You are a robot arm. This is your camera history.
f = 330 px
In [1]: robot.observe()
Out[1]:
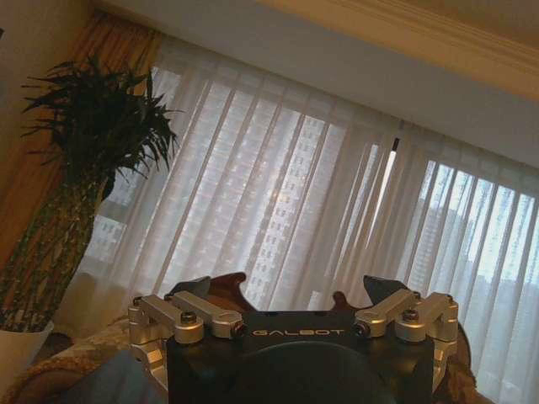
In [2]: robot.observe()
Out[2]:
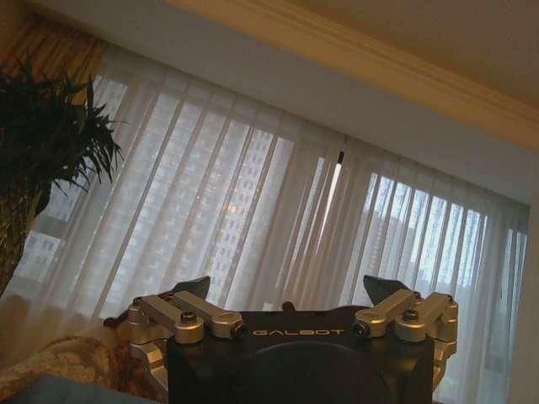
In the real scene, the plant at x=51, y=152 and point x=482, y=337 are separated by 329 cm, point to point.
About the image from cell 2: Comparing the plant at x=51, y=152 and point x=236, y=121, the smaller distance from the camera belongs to the plant at x=51, y=152.
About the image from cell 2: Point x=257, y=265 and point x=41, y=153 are 149 cm apart.
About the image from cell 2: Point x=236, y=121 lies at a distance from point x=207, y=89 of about 33 cm.
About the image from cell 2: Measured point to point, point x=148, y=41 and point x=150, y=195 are 102 cm apart.
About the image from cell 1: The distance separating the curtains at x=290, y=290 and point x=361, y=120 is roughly 142 cm.
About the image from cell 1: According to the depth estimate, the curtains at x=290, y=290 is 238 cm from the camera.
